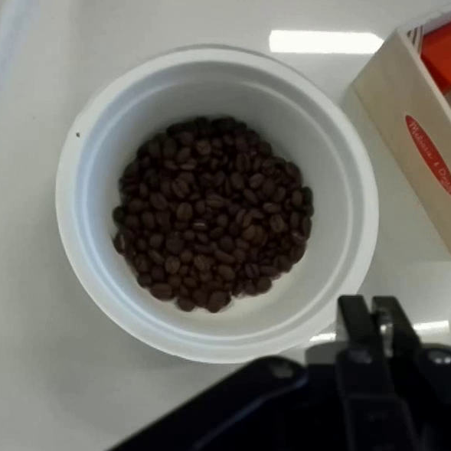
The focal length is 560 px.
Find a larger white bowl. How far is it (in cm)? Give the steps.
Location: (203, 80)
Edge pixels: (124, 75), (310, 336)
Size in pixels = √((310 − 124)² + (336 − 75)²) = 320 px
Actual size ≈ 15.1 cm
Distance from the camera = focal length × actual size / size in pixels = 560 × 15.1 / 320 = 26.4 cm
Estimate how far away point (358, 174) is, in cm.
28.8
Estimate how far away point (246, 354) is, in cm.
26.0
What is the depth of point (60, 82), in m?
0.313
